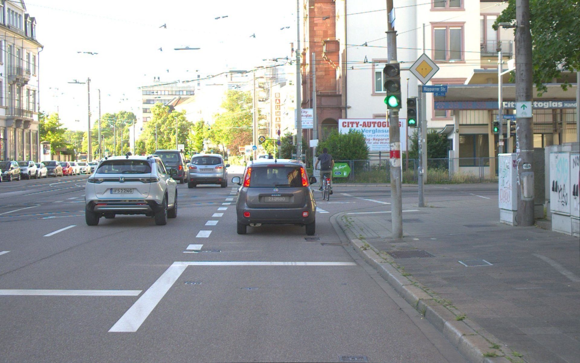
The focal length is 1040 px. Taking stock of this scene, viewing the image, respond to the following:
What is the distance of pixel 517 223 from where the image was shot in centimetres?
2065

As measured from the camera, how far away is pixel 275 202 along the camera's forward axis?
801 inches

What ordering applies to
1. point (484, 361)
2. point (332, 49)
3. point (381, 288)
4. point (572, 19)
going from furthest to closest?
1. point (332, 49)
2. point (572, 19)
3. point (381, 288)
4. point (484, 361)

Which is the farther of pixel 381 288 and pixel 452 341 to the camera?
pixel 381 288

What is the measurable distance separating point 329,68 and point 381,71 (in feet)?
21.2

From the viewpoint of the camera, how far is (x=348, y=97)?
7271cm

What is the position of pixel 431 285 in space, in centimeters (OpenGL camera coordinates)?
(166, -123, -1202)

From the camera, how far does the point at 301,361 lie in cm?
801

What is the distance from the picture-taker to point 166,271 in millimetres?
14554

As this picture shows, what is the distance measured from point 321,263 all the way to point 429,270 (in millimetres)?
2437

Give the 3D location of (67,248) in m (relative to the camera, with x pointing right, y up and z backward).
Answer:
(-3.80, -1.21, -17.83)

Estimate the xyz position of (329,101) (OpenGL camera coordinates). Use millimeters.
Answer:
(2923, 5338, -72730)

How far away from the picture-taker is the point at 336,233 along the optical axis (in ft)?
70.2

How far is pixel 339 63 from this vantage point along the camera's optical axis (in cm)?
7778

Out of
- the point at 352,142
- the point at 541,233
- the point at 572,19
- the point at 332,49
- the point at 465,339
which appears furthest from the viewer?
the point at 332,49

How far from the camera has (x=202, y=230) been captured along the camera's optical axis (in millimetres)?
21726

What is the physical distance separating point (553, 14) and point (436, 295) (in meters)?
10.9

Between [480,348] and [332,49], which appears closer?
[480,348]

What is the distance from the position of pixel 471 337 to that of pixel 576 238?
927 centimetres

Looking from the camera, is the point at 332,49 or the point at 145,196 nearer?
the point at 145,196

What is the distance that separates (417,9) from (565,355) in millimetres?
66306

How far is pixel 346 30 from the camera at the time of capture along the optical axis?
7744cm

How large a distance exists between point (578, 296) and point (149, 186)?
12.8 m
